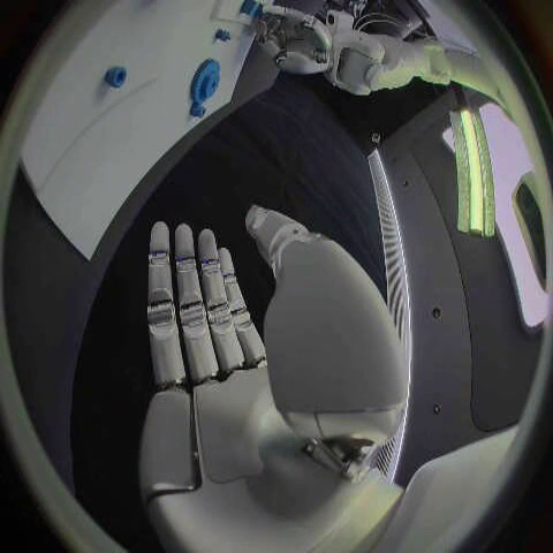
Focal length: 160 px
ok so point (377, 196) and point (173, 135), which one is further away from the camera in this shot
Answer:
point (377, 196)
Which of these two is further from the camera: point (384, 286), point (322, 224)?
Answer:
point (384, 286)
If I'm looking through this camera, how far away is point (409, 293), in centimetres? No need to be exact. Say it as you would aloud.
Answer:
one hundred thirteen centimetres
